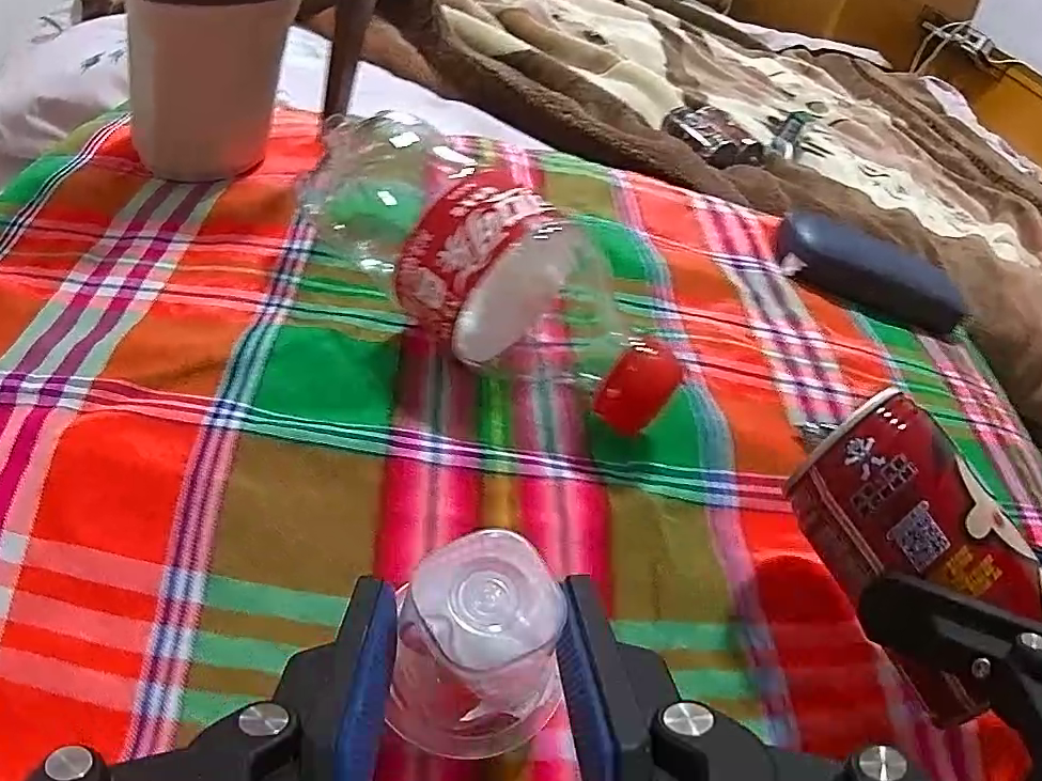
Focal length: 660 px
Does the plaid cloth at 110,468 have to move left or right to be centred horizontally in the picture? right
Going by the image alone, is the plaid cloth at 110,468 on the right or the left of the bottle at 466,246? left
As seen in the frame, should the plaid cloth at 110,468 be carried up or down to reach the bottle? up
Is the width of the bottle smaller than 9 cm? yes
